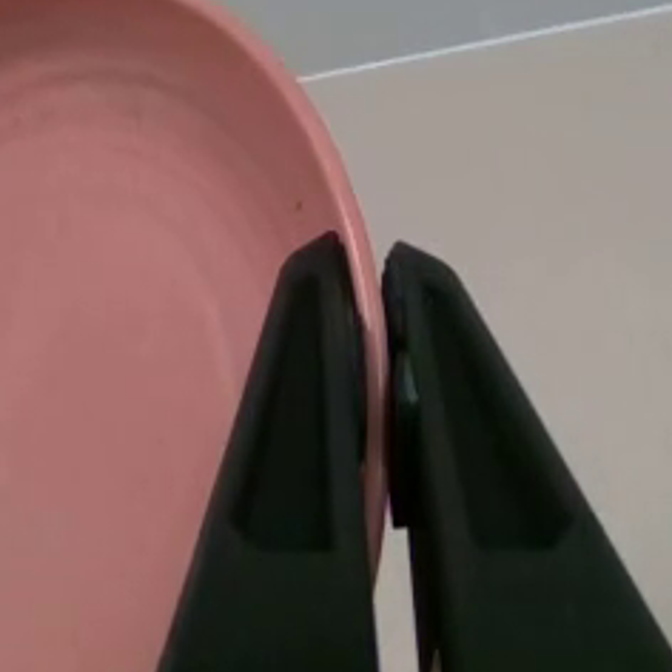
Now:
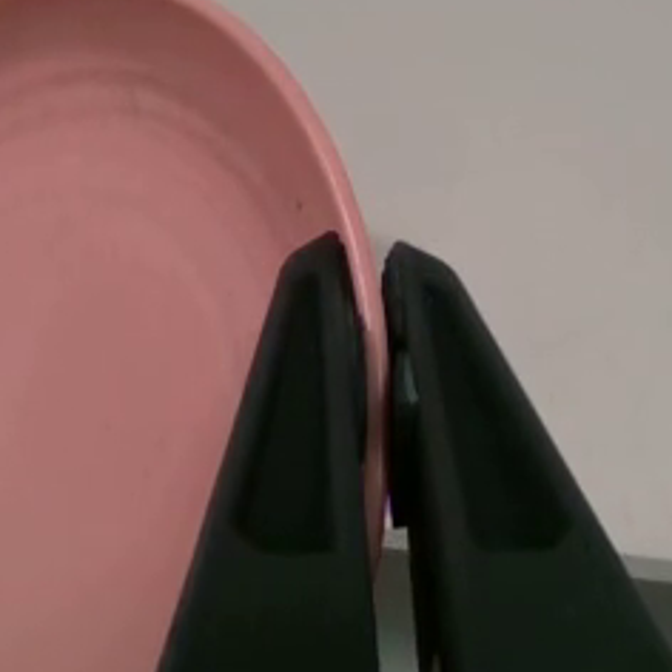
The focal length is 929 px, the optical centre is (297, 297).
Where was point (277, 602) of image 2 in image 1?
on the gripper
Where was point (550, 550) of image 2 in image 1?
on the gripper
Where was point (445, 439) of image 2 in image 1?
on the gripper
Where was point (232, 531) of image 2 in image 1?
on the gripper
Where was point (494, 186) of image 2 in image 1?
hidden
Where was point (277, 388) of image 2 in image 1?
on the gripper
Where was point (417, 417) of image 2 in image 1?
on the gripper
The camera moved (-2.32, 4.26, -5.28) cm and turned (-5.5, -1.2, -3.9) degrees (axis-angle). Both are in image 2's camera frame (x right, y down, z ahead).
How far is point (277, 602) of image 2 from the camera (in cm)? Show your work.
Match in image 1: it moves with the camera, so can't triangulate
Depth by eye ≈ 7.3 cm
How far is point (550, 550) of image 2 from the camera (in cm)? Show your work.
Match in image 1: it moves with the camera, so can't triangulate
Depth by eye ≈ 7.7 cm
